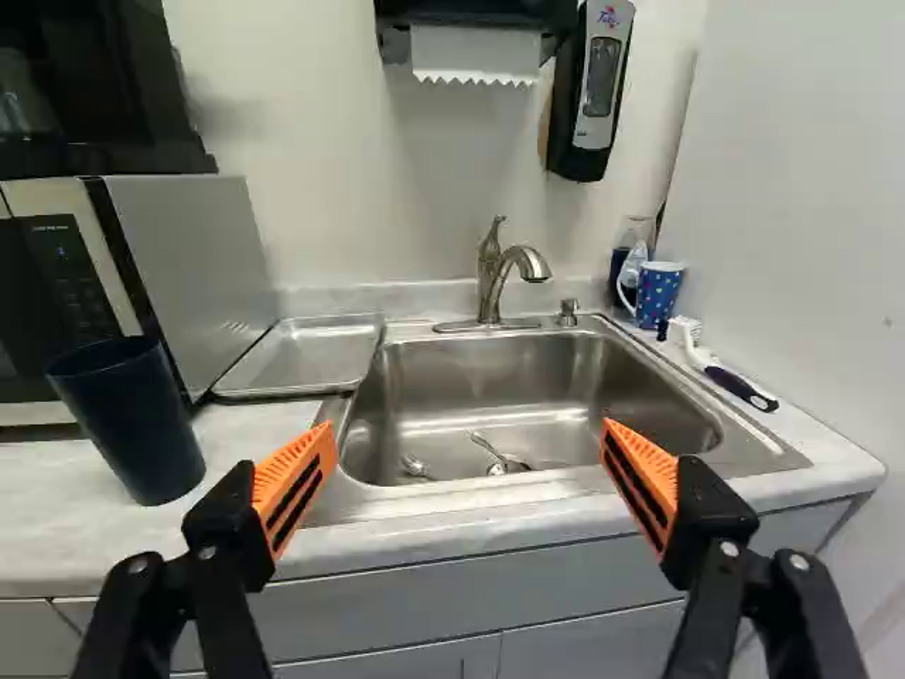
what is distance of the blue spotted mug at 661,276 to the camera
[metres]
0.729 metres
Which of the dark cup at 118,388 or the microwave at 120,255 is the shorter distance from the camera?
the dark cup
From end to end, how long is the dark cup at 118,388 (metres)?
0.182 metres
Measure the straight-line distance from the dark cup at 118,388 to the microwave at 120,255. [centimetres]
17.0 centimetres
